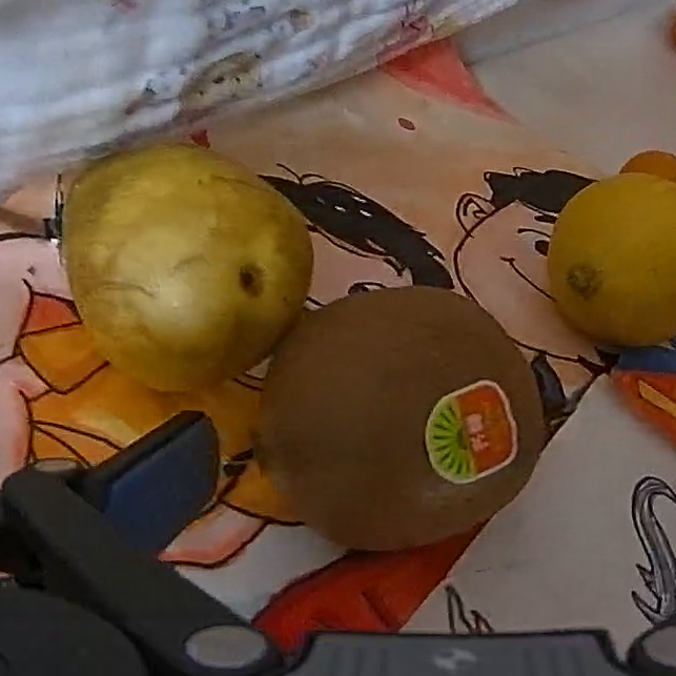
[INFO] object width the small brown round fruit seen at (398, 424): 6 centimeters
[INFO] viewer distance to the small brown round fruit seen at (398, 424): 14 centimeters
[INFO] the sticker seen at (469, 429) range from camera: 14 centimeters
